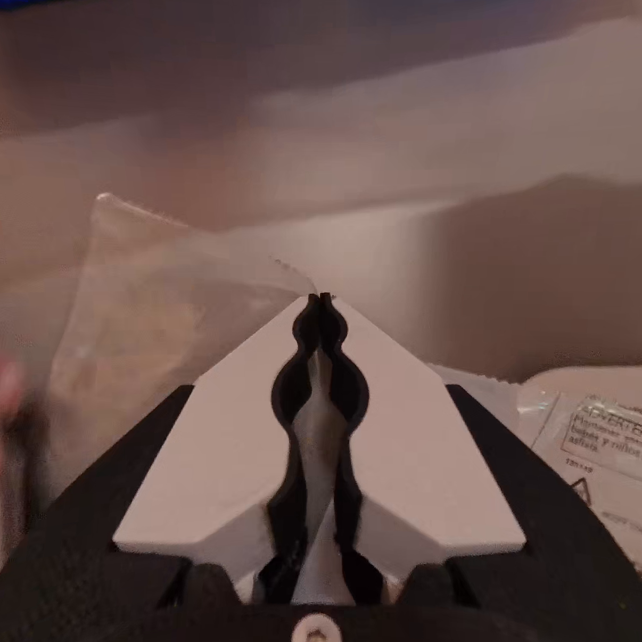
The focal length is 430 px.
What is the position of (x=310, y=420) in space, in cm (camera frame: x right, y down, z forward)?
(-0.4, 3.5, 14.6)

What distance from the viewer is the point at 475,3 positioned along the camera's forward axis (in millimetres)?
182

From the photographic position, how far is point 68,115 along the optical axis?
0.172 metres

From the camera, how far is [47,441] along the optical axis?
145mm

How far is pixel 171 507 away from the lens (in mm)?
67

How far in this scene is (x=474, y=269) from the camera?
158mm

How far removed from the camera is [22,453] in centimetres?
14.3

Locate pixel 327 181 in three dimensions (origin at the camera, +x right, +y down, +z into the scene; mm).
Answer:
(2, -52, 166)

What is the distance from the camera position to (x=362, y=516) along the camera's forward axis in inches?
2.69

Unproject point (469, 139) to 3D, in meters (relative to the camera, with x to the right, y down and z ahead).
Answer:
(0.057, -0.068, 0.169)

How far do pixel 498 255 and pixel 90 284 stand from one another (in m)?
0.149

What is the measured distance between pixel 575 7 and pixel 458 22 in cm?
4.8

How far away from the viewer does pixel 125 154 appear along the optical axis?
168 millimetres

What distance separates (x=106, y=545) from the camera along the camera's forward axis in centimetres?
6.1
